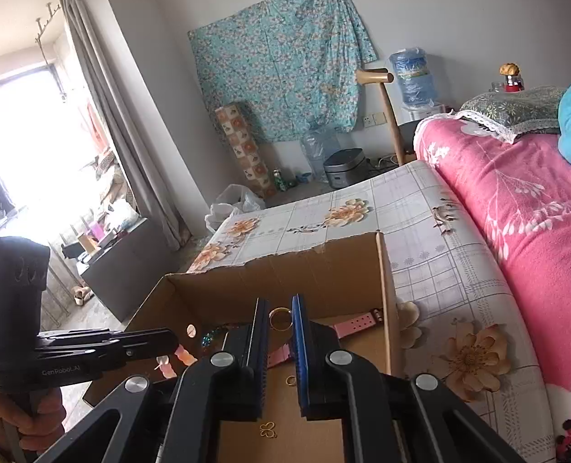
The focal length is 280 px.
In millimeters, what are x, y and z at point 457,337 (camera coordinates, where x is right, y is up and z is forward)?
(177, -108, 232)

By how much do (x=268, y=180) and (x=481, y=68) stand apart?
1.909 metres

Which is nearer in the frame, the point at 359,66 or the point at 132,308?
the point at 132,308

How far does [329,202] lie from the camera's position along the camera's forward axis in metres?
0.657

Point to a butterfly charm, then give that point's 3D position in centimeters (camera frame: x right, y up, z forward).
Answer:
(268, 430), at (-1.6, -20.6, 23.5)

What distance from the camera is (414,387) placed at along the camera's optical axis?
0.063 meters

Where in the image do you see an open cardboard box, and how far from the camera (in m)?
(236, 274), 0.339 m

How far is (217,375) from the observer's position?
71 mm

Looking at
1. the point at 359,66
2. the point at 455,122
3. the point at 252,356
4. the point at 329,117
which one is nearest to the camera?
the point at 252,356

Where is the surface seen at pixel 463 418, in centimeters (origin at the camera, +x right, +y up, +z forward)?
(4.6, -4.7, 4.8)

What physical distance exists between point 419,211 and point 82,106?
2.806 metres

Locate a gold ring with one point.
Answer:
(280,318)

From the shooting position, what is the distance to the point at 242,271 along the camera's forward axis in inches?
13.14

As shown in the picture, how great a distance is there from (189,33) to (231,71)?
0.516 m

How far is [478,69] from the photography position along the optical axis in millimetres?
1402

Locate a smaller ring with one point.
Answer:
(292,381)

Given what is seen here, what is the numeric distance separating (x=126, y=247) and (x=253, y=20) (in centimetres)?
179.8

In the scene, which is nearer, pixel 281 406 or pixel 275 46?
pixel 281 406

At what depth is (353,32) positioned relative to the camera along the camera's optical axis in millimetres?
1546

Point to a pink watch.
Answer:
(357,324)

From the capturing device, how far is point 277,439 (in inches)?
8.80

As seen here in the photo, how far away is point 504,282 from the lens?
0.831ft
